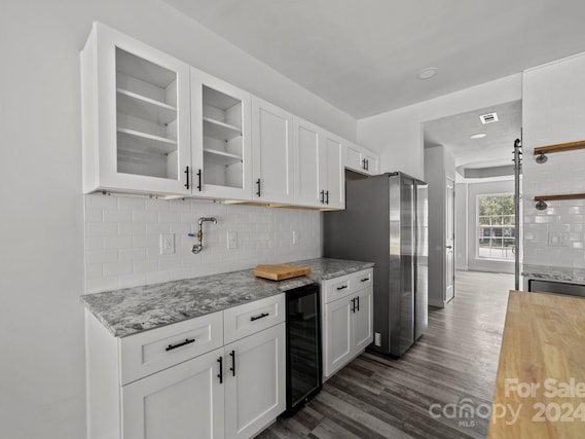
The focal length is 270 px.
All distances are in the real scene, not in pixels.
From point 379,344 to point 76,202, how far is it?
2.79 m

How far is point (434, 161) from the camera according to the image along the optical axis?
474 cm

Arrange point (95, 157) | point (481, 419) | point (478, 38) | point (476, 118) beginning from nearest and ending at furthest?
1. point (95, 157)
2. point (481, 419)
3. point (478, 38)
4. point (476, 118)

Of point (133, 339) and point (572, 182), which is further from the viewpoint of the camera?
point (572, 182)

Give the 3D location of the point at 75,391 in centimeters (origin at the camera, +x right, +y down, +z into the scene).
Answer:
(-116, 91, 141)

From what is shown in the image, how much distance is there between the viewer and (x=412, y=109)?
3531mm

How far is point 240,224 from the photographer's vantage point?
2319 millimetres

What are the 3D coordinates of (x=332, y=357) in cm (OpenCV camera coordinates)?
(32, 111, 222)

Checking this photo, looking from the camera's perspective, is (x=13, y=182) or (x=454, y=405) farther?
(x=454, y=405)

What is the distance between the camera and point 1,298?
4.06 feet

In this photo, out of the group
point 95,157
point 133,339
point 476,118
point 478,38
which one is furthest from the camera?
point 476,118

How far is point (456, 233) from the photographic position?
7.83 m

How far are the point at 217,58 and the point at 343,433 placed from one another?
112 inches

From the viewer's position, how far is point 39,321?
1.33 metres

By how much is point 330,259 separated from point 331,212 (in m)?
0.54

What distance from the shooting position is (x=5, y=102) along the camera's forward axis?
1.26 m

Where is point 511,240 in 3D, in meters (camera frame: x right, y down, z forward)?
(5.45, 0.51, 7.09)

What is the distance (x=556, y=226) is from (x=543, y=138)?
86 centimetres

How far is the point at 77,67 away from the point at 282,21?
4.56 feet

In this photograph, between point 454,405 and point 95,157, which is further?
point 454,405

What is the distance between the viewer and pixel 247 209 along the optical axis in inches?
93.6

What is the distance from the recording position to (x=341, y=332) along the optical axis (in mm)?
2343

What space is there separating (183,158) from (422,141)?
3.06 metres
